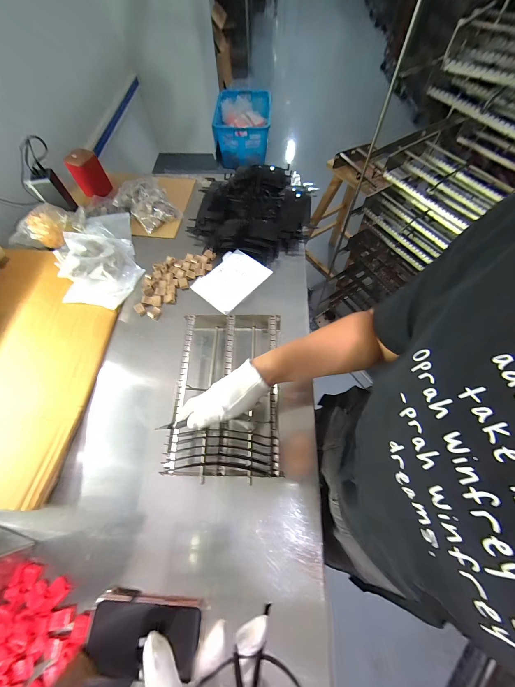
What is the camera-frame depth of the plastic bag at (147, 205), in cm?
73.3
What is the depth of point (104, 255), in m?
0.604
